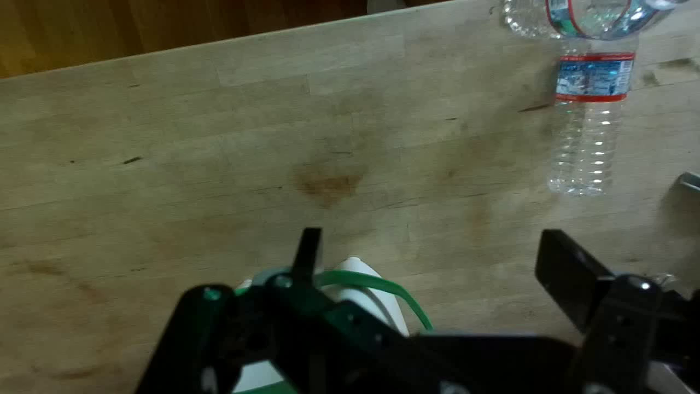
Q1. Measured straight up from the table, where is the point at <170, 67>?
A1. Approx. 0.0 inches.

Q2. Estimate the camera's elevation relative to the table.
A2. Approx. 17.1 inches.

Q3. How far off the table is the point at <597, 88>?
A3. Approx. 0.8 inches.

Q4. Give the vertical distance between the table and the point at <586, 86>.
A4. Approx. 0.6 inches.

